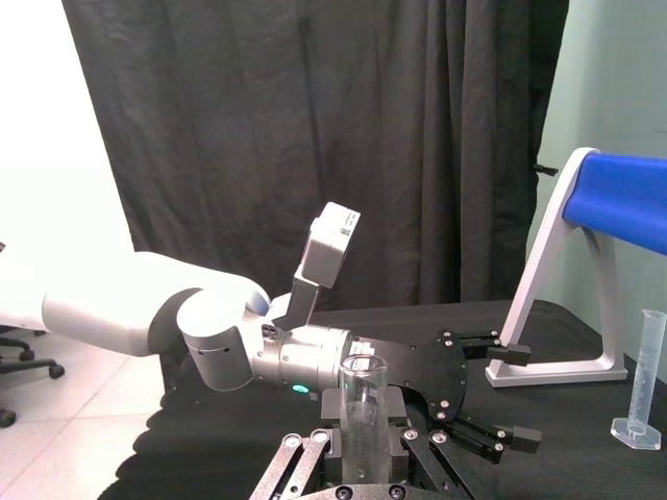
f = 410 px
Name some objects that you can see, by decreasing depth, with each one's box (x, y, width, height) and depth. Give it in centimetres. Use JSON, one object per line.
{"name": "black office chair", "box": [0, 326, 65, 102], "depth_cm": 201.2}
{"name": "black curtain", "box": [64, 0, 503, 308], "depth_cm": 115.5}
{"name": "clear graduated cylinder", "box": [611, 310, 56, 140], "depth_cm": 40.1}

